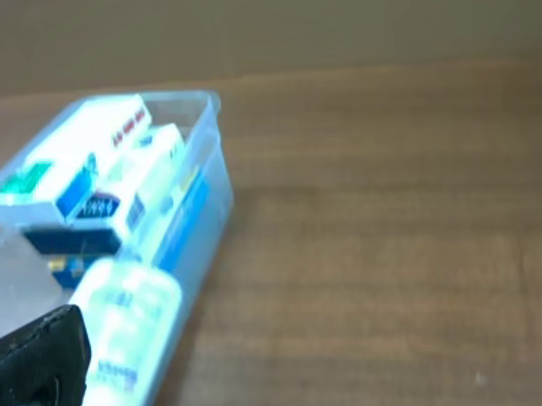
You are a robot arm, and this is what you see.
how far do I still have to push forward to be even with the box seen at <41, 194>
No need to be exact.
18 cm

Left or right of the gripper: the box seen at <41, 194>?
Left

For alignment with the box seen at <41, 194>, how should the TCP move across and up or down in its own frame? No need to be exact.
Left 18 cm, down 7 cm

